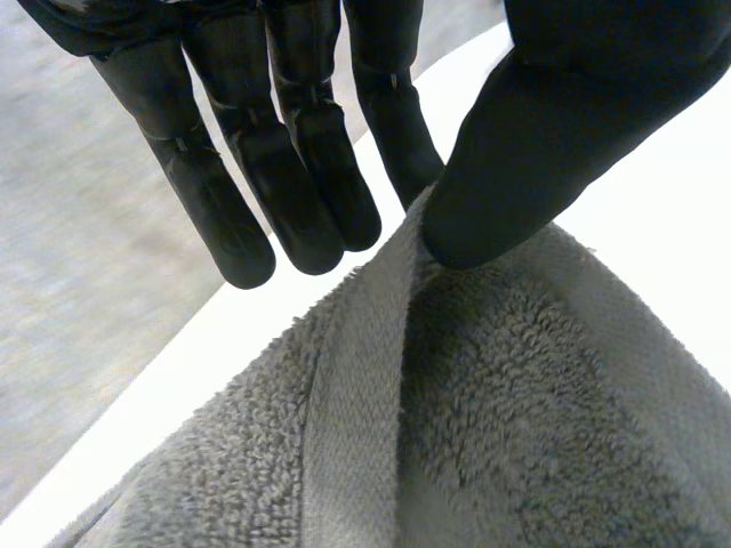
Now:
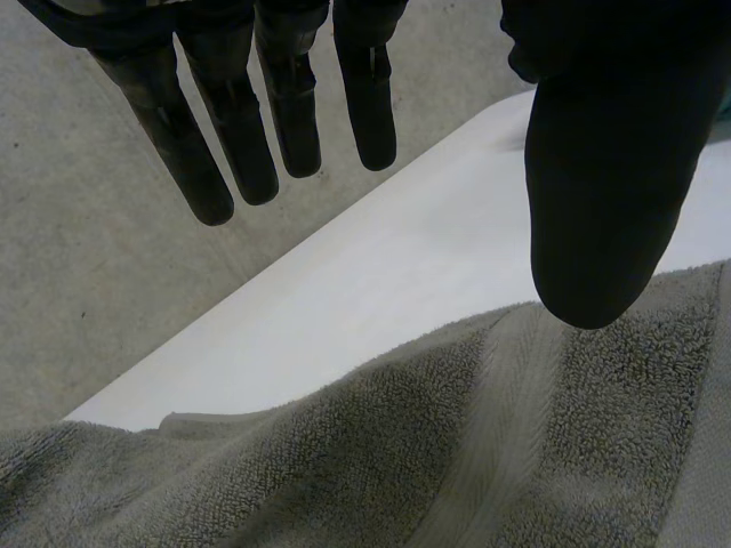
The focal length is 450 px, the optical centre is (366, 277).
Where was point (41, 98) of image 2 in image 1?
out of view
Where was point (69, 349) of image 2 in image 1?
out of view
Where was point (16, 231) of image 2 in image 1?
out of view
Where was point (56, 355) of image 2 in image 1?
out of view
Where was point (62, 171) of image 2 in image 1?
out of view
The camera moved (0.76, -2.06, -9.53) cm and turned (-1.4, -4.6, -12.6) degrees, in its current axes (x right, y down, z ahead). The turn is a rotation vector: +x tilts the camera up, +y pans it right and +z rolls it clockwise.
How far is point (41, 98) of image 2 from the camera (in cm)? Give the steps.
Match in image 1: out of view, so can't triangulate
Estimated depth: about 56.4 cm
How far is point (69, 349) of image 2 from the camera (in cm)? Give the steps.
Match in image 1: out of view, so can't triangulate
Estimated depth: about 60.6 cm
